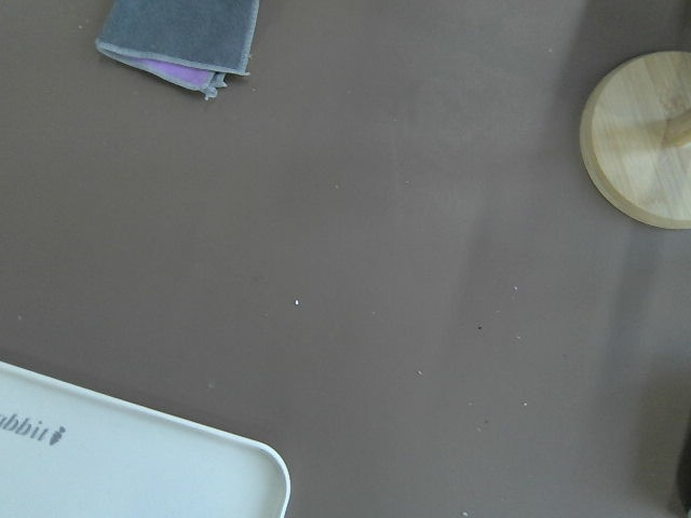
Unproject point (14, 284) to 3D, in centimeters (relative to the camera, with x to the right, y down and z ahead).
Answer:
(-28.1, 2.3, 42.1)

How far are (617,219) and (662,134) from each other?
77mm

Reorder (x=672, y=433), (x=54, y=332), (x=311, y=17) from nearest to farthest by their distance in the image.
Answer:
(x=672, y=433)
(x=54, y=332)
(x=311, y=17)

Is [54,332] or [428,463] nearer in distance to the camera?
[428,463]

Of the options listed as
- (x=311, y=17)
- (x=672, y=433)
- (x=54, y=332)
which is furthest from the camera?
(x=311, y=17)

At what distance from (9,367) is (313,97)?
336 mm

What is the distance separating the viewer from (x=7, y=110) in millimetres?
442

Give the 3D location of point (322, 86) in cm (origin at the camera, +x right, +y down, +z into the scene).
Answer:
(-2.1, -14.8, 43.3)

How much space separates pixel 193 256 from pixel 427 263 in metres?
0.194

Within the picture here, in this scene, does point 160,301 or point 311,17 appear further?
point 311,17

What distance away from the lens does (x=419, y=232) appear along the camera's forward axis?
41.3cm

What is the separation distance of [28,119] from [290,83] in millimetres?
235

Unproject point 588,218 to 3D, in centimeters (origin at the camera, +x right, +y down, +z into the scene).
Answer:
(19.8, -3.2, 40.8)

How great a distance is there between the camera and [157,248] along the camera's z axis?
1.379ft

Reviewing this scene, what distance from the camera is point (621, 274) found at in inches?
15.81

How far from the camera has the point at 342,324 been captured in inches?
15.98

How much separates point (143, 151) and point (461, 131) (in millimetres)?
274

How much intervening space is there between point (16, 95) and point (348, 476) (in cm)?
43.7

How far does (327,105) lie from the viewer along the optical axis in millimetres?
431

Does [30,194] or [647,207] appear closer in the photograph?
[647,207]

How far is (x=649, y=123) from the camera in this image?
0.405 m

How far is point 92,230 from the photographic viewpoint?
0.425 meters

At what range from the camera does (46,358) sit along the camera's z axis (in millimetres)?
412
